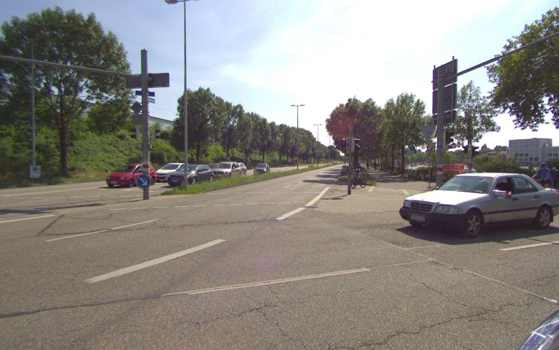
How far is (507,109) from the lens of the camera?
2753 cm

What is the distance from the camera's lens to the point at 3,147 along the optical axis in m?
28.9

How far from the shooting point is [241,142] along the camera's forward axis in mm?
66468

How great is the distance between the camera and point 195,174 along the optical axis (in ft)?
72.6

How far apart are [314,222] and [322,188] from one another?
12.9m

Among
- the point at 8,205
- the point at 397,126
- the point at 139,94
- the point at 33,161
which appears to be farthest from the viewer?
the point at 397,126

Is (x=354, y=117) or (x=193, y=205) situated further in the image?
(x=354, y=117)

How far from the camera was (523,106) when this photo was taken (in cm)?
2650

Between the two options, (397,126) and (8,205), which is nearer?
(8,205)

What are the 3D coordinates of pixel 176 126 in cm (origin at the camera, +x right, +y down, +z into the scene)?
(-1473, -667, 4654)

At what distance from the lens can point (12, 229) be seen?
764 cm

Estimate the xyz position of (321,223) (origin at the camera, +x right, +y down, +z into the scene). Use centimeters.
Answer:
(112, 125, 865)

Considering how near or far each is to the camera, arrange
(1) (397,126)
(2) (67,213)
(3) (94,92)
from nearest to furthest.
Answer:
(2) (67,213) < (3) (94,92) < (1) (397,126)

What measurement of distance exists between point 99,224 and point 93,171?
2649 centimetres

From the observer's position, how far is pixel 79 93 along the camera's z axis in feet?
94.6

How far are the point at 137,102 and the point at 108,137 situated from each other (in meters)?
35.6

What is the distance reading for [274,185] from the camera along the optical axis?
77.0ft

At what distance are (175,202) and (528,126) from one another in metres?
28.1

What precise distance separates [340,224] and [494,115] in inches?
959

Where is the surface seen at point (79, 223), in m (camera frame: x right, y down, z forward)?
(-5.17, 1.22, 8.44)

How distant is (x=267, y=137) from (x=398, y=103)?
37.6m

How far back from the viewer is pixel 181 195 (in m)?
15.9

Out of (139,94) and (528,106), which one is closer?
(139,94)
